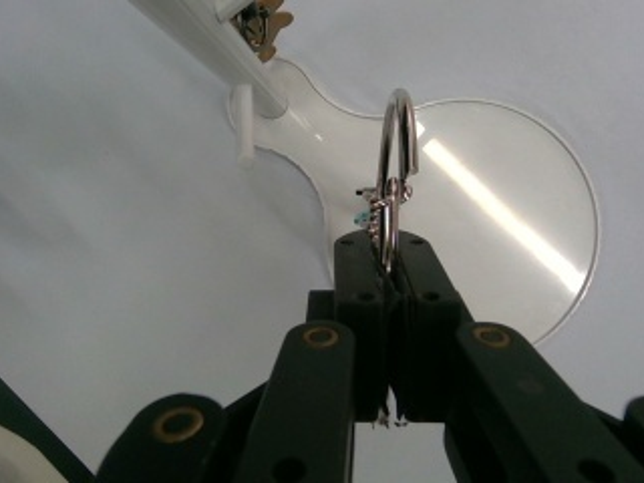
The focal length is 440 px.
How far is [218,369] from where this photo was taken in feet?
1.02

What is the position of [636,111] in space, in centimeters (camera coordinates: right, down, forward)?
(19.6, -8.1, 26.1)

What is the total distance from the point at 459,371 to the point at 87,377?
327mm

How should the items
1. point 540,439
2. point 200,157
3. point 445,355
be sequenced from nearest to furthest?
point 540,439, point 445,355, point 200,157

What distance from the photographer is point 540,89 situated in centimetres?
26.7

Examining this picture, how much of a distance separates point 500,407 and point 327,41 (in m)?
0.27

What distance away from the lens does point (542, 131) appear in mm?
265

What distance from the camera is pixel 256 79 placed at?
0.21 meters

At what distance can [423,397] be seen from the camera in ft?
0.27

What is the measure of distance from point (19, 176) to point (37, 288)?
81 mm

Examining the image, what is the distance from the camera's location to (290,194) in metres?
0.29

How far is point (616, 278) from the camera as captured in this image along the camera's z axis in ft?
0.89

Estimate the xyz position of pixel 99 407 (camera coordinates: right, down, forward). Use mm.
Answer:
(-162, 121, 325)

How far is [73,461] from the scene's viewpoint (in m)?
0.35

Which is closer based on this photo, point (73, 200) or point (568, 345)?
point (568, 345)

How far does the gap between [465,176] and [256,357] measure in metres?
0.18

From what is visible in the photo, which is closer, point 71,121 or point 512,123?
point 512,123
